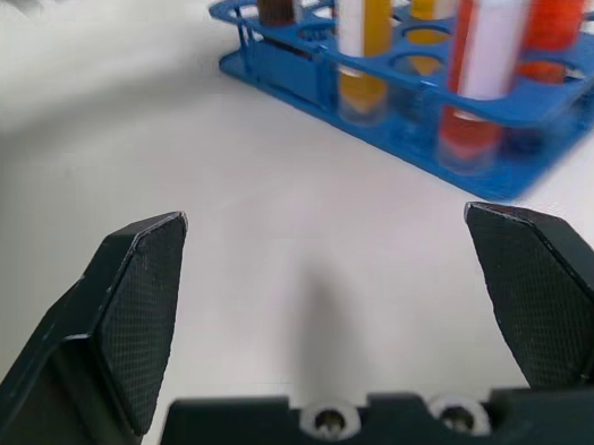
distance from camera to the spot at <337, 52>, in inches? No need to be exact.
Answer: 10 inches.
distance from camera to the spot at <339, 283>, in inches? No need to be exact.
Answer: 7 inches.
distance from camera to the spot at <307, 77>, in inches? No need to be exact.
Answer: 11 inches.
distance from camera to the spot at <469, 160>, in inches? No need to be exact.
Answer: 8 inches.
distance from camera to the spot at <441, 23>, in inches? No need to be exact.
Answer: 10 inches.
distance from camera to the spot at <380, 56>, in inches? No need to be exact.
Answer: 9 inches.
